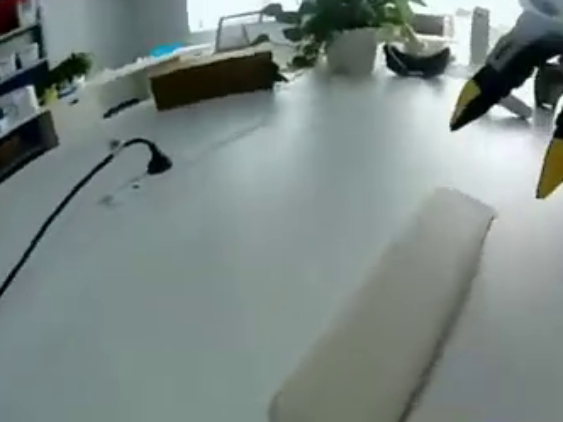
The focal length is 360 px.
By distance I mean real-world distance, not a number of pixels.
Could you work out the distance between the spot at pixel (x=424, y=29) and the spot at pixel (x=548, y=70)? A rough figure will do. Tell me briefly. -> Around 135 cm, point to point.
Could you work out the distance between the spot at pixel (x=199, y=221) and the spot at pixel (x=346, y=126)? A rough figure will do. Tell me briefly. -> Around 29 cm, point to point.
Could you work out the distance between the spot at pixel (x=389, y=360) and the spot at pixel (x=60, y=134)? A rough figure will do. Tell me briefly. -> Around 304 cm, point to point.
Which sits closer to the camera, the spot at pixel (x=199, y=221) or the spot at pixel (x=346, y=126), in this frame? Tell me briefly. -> The spot at pixel (x=199, y=221), by the look of it.
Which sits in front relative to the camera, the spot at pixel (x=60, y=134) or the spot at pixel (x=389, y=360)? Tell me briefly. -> Should be the spot at pixel (x=389, y=360).
